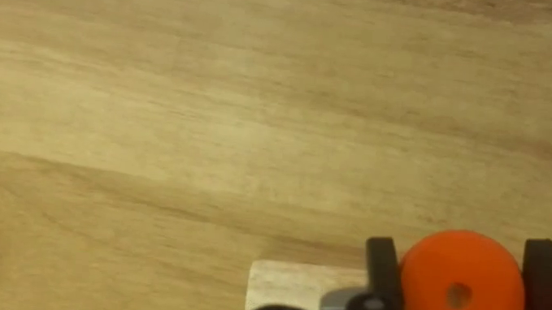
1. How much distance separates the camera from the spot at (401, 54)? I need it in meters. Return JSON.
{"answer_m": 0.218}
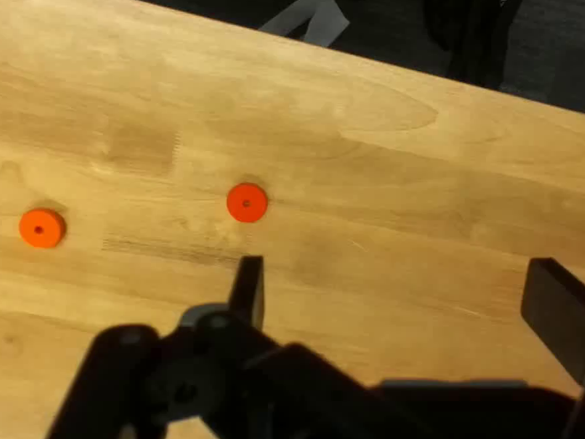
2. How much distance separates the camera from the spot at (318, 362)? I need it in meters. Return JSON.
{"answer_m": 0.093}
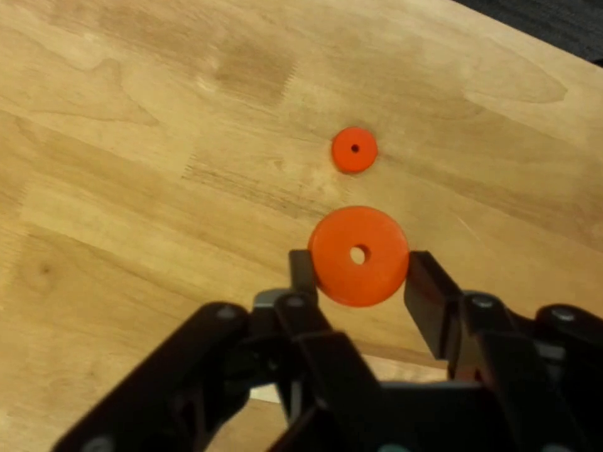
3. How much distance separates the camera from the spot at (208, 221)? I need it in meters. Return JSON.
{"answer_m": 0.377}
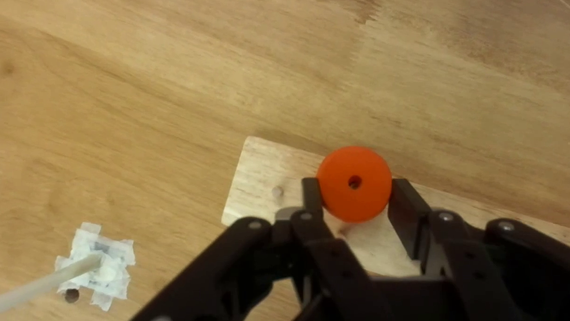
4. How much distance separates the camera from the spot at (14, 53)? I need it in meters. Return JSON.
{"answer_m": 0.229}
